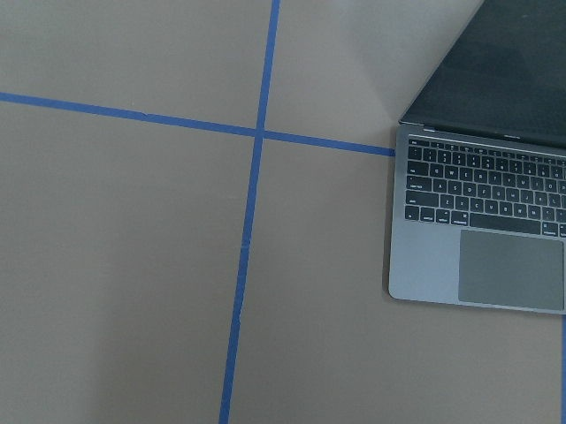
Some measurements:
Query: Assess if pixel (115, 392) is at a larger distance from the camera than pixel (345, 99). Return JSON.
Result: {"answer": false}
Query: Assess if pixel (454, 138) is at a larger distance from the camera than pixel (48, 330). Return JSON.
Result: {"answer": true}
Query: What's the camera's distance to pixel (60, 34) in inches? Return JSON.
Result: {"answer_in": 19.1}
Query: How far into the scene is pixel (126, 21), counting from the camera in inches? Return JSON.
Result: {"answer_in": 19.6}
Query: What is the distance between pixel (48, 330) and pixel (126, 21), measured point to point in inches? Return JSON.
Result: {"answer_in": 14.5}
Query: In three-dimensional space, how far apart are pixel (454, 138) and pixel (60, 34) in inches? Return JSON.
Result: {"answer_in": 19.5}
